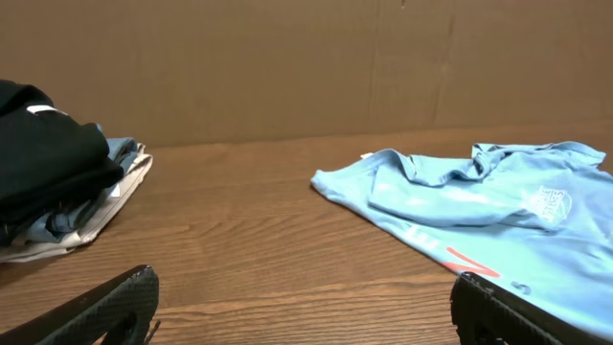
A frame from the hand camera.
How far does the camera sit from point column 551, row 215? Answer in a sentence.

It's 15.6 inches away.

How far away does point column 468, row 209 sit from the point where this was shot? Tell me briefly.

Looks like 15.7 inches.

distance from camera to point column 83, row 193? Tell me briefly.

Close to 13.4 inches.

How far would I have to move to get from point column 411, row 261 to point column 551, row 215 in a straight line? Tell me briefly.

About 8.5 inches apart.

